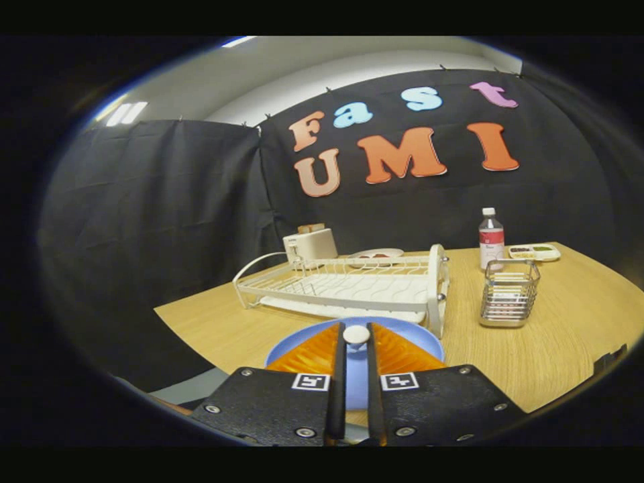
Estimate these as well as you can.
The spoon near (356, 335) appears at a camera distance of one hundred twenty millimetres.
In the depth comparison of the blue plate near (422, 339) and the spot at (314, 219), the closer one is the blue plate near (422, 339).
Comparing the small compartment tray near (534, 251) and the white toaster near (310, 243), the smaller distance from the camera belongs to the small compartment tray.
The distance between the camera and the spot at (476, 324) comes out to two hundred sixty-three millimetres.
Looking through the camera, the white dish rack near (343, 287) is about five hundred twenty-nine millimetres away.
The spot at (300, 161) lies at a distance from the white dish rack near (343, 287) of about eight hundred sixty-two millimetres.
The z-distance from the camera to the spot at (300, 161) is one thousand one hundred one millimetres.
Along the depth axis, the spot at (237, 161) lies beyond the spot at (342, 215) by one hundred eighty-three millimetres.
